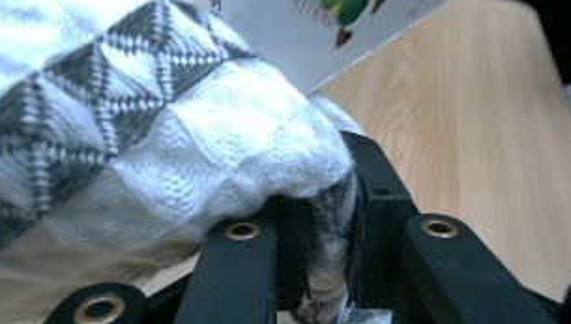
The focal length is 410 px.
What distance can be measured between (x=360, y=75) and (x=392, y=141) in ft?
0.226

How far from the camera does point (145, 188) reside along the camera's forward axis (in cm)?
6.5

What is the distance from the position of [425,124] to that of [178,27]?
0.226m

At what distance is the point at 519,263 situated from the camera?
0.194 metres

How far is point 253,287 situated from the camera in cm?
6.0

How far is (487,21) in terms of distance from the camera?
1.204 feet

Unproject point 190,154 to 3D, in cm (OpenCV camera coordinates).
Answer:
(-1.5, -0.1, 6.5)

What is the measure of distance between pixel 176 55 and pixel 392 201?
4.9 centimetres

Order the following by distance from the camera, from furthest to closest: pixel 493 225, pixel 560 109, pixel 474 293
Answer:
pixel 560 109
pixel 493 225
pixel 474 293

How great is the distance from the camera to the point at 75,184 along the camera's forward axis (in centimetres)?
6.1

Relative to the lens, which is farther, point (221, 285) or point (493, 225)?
point (493, 225)

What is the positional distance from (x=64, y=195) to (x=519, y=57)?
0.359 meters

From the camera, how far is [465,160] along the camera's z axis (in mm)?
241

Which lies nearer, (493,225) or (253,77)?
(253,77)

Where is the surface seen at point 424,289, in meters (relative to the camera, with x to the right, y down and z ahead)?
(0.023, 0.021, 0.066)

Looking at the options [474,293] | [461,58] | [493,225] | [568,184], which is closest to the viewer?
[474,293]

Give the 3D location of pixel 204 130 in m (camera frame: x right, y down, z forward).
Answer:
(-0.013, -0.005, 0.065)

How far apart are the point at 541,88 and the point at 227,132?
1.022ft

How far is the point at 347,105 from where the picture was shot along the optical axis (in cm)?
26.9

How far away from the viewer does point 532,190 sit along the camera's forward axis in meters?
0.228

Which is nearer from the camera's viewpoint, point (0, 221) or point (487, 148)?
point (0, 221)

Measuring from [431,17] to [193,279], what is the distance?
0.366 metres

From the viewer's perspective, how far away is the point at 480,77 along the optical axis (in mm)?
303
